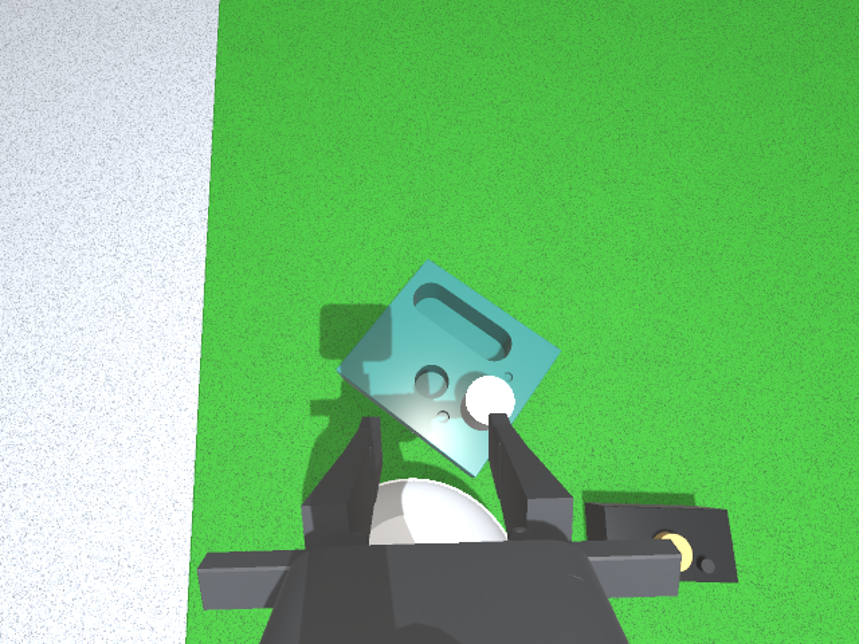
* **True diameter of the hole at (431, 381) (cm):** 2.7
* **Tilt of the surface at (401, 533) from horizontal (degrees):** 0
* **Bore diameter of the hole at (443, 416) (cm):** 1.0
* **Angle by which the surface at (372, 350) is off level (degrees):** 0
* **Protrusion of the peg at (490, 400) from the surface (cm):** 4.5
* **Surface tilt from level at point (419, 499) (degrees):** 56
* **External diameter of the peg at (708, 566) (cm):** 0.9
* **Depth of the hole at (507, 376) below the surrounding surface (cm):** 0.5
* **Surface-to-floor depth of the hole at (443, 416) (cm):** 1.1
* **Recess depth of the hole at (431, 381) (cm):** 2.8
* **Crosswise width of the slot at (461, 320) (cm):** 3.0
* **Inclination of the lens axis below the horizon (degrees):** 72
